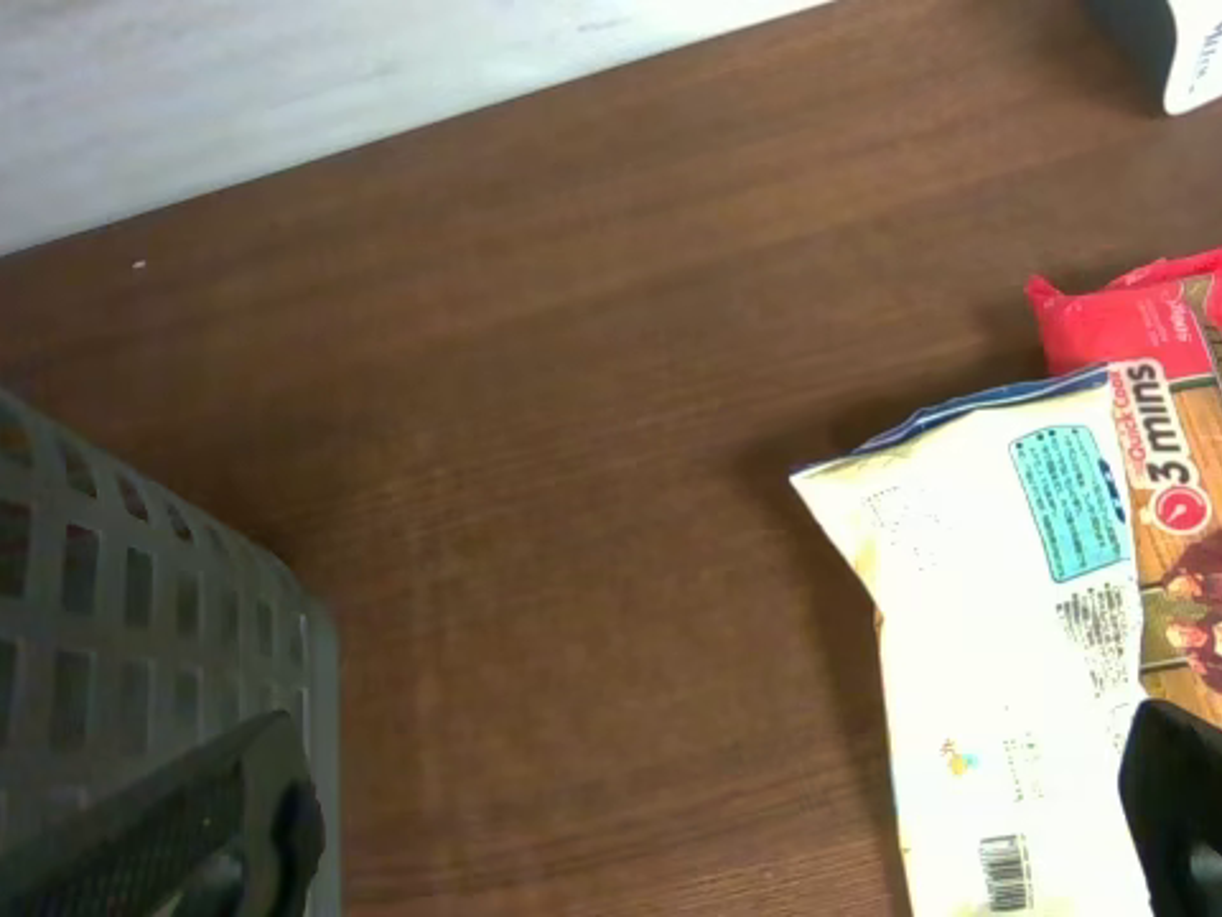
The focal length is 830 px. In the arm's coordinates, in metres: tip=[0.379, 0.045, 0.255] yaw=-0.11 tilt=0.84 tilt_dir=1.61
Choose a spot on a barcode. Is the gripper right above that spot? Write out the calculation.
Barcode: pixel (1004, 854)
Spot straight below the gripper: (822, 776)
Error right in the picture ≈ 0.066 m
Error up in the picture ≈ -0.027 m
Picture right, in the arm's axes = (cos(yaw), sin(yaw)) = (cos(-0.11), sin(-0.11)) = (0.994, -0.110)
Picture up, in the arm's axes = (-sin(yaw), cos(yaw)) = (0.110, 0.994)
Move = error right × picture right + error up × picture up = 0.066 × (0.994, -0.110) + (-0.027) × (0.110, 0.994) = (0.063, -0.034) m
Goal = tip + move = (0.379, 0.045) + (0.063, -0.034) = (0.442, 0.011) m
Distance to move = √(0.063² + (-0.034)²) = 0.072 m
Lined up (within 0.02 m)? 0.072 ≥ 0.02, so no
